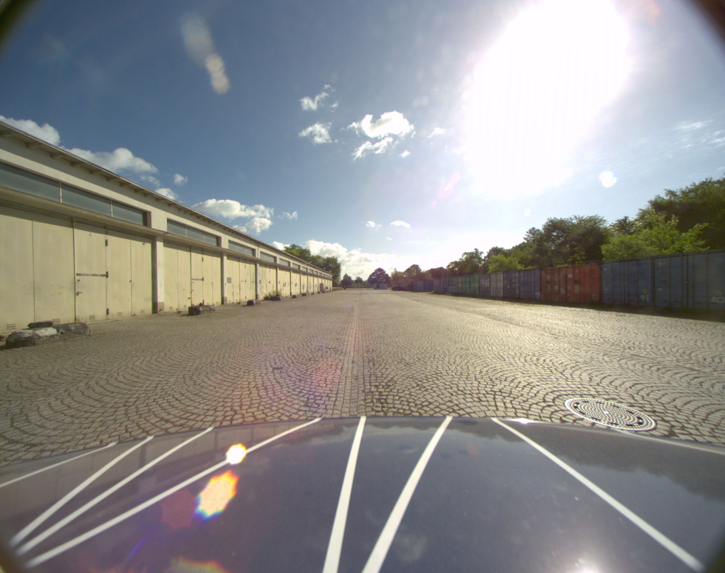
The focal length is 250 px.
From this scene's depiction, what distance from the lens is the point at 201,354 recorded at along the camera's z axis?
5.85 meters

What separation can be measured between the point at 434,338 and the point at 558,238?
1904 inches

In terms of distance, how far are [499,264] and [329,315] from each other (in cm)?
3108

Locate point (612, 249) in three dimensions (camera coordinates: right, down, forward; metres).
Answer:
(19.18, -3.03, 19.61)

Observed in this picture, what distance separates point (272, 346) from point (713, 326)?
1397 cm

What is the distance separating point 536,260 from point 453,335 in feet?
173

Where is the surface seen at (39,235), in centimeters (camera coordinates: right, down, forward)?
(-994, -164, 781)

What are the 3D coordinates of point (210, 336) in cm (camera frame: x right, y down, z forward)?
(-471, 145, 782)

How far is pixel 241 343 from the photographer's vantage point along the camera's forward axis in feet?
22.9

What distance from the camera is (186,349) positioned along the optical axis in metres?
6.34

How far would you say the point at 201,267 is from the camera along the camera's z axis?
1572cm

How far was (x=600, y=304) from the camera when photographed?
49.4 feet

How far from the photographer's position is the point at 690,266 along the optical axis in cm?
1101

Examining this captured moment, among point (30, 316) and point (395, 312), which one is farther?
point (395, 312)

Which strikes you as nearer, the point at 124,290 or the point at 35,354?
the point at 35,354

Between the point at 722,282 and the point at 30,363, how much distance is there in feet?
70.6

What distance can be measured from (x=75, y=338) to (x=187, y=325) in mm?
3305

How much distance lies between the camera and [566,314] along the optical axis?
12.5m

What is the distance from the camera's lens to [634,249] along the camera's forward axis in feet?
62.1

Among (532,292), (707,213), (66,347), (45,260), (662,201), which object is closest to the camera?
(66,347)

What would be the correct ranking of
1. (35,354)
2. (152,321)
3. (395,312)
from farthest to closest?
(395,312) → (152,321) → (35,354)

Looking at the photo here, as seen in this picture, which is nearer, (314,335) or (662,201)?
(314,335)

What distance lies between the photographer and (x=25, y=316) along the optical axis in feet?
24.5
